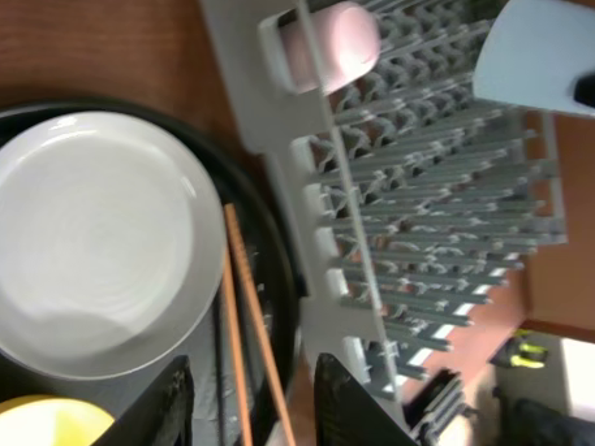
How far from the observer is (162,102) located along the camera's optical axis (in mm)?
340

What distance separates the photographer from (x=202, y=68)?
36.7cm

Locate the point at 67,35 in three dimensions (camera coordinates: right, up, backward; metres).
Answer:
(-0.166, 0.135, -0.289)

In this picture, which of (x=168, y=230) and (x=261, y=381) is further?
(x=261, y=381)

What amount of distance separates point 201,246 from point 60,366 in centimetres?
13.6

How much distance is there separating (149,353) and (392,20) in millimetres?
470

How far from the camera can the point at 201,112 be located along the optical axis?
36.5 cm

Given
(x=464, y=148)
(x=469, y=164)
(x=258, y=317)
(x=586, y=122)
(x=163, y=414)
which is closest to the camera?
(x=163, y=414)

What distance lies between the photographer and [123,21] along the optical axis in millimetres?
318

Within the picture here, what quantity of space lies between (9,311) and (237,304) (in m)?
0.185

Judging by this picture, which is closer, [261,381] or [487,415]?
[261,381]

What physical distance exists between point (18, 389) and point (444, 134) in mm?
476

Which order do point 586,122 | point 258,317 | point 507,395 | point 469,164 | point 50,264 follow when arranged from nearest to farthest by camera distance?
point 50,264
point 258,317
point 469,164
point 586,122
point 507,395

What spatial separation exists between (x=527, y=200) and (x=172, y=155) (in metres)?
0.580

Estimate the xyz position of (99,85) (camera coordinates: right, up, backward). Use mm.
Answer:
(-149, 104, -305)

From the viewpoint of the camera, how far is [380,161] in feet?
1.455

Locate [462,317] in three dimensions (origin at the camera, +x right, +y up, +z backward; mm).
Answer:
(192, -112, -515)

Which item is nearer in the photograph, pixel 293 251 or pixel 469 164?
pixel 293 251

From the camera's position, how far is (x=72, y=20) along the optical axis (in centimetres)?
29.2

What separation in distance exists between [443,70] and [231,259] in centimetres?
41.1

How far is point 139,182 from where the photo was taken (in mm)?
319

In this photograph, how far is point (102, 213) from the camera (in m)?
0.300

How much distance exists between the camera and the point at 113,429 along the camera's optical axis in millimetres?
60
